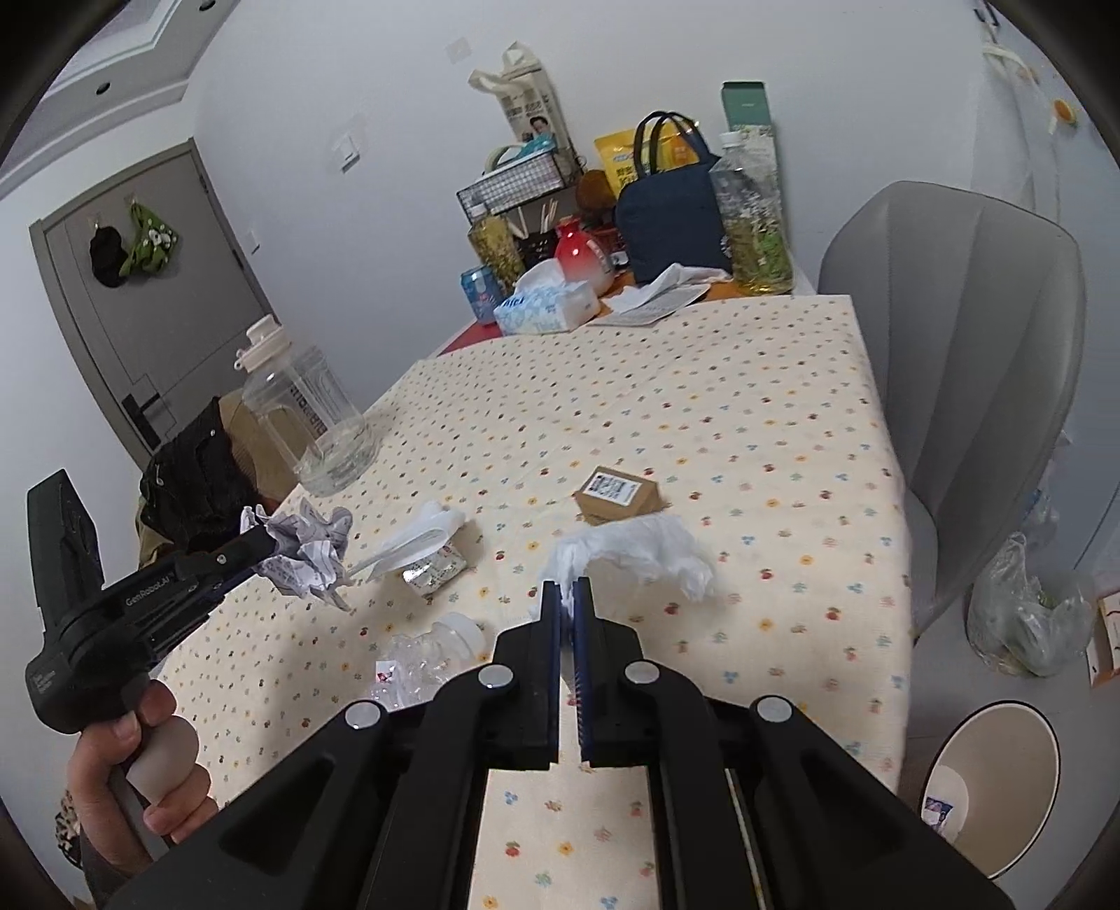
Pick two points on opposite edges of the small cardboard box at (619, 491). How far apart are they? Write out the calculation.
Real span ~ 5.2 cm
Endpoints: (576, 502), (655, 482)
Span in pixels = sqrt((655 - 576)**2 + (502 - 482)**2) = 81 px
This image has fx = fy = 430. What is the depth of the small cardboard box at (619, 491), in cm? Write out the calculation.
Depth = focal length * real span / span in pixels = 430 * 5.2 / 81 = 27.6 cm
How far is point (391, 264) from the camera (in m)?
1.142
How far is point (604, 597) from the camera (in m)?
0.246
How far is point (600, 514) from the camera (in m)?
0.272
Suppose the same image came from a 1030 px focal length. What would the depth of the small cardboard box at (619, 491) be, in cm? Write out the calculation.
Depth = focal length * real span / span in pixels = 1030 * 5.2 / 81 = 66.1 cm
